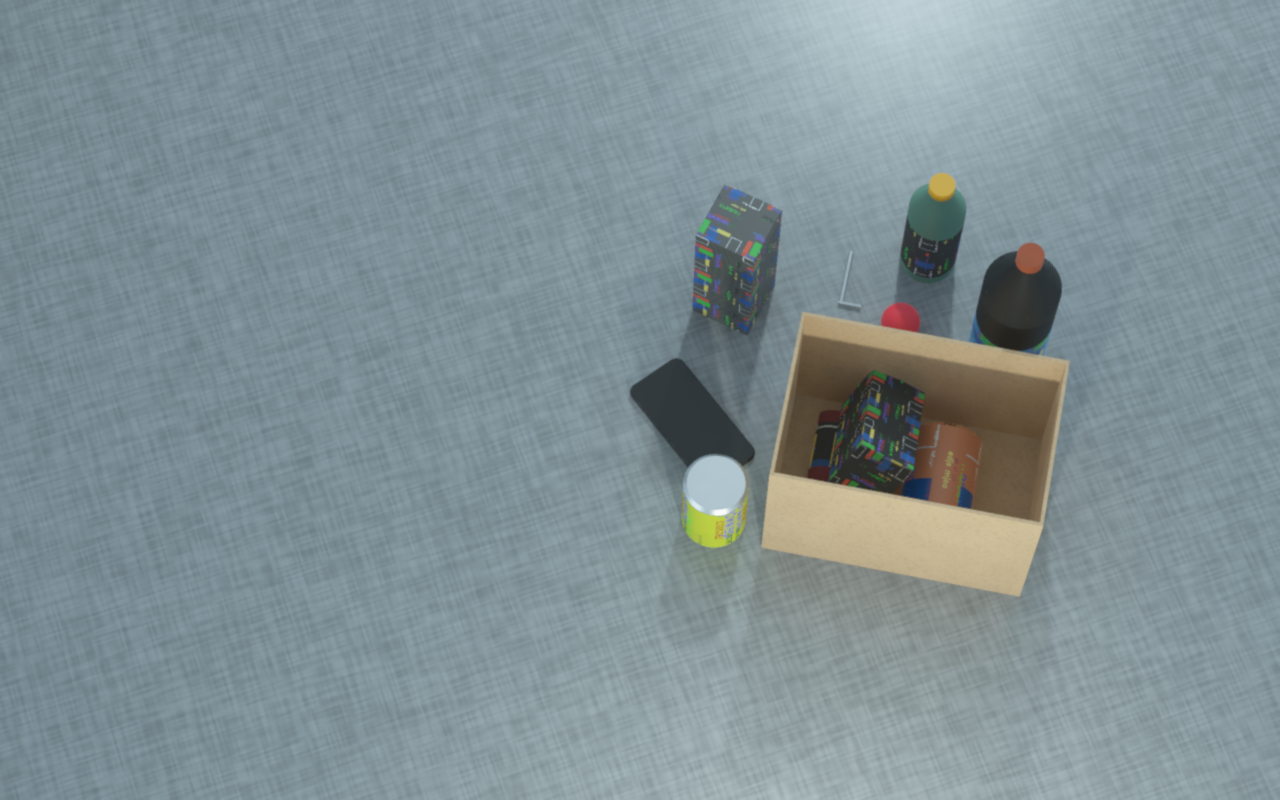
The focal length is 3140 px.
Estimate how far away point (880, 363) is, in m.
3.56
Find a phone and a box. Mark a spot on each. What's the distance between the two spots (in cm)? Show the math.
Phone: at (689, 415), depth ≈ 366.9 cm
Box: at (877, 434), depth ≈ 351.4 cm
Gap in the image plane ≈ 20.9 cm
Depth gap = 366.9 − 351.4 = 15.5 cm
Straight-line distance = √(gap in the image plane² + depth gap²) = √(20.9² + 15.5²) = 26.0 cm
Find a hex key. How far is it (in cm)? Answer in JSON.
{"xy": [845, 282], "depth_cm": 374.2}
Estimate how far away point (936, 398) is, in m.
3.62
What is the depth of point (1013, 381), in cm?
353.5
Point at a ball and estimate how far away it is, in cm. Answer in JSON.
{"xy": [901, 317], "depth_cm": 367.9}
